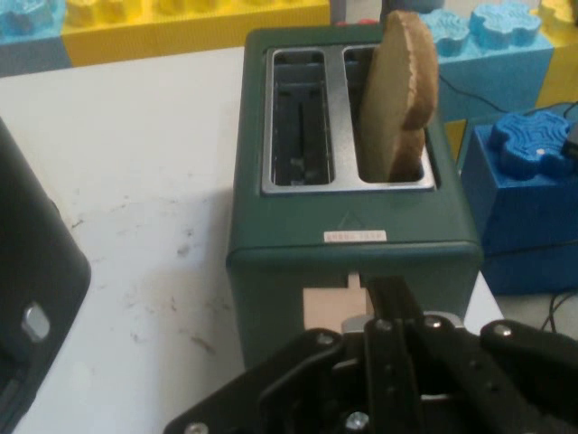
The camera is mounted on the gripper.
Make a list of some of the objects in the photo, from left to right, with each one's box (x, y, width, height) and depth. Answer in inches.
1. black plastic object: [0, 119, 90, 315], 15.3 in
2. blue toy block: [0, 0, 71, 77], 34.9 in
3. yellow toy block: [62, 0, 268, 66], 35.2 in
4. black plastic object: [164, 278, 414, 156], 4.5 in
5. green toaster: [227, 25, 255, 343], 10.9 in
6. bread slice: [356, 11, 82, 172], 11.5 in
7. blue toy block: [422, 3, 132, 119], 41.8 in
8. yellow toy block: [444, 119, 22, 42], 46.3 in
9. blue toy block: [461, 112, 117, 145], 33.7 in
10. blue toy block: [481, 243, 97, 52], 39.4 in

